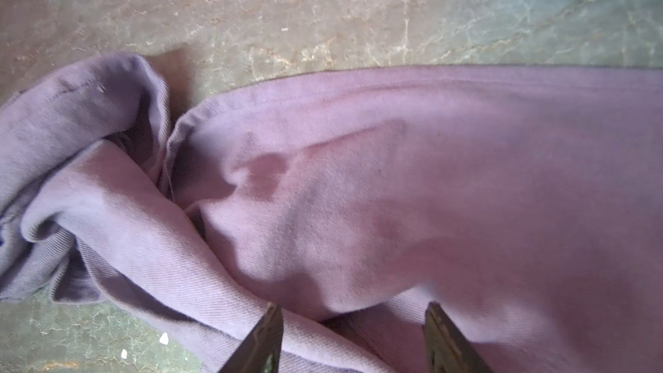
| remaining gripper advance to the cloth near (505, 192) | 2.7 inches. |
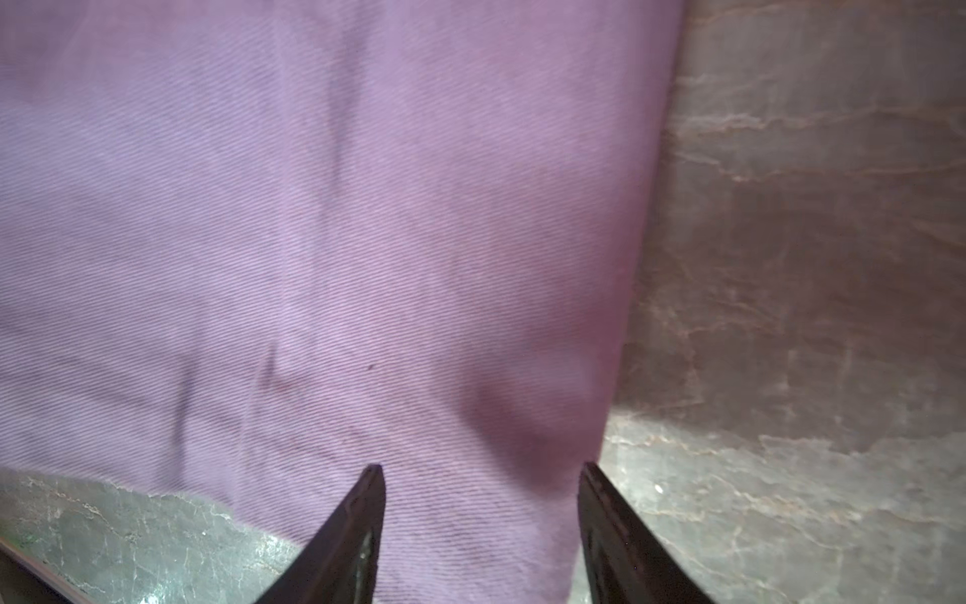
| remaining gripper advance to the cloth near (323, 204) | 2.4 inches. |
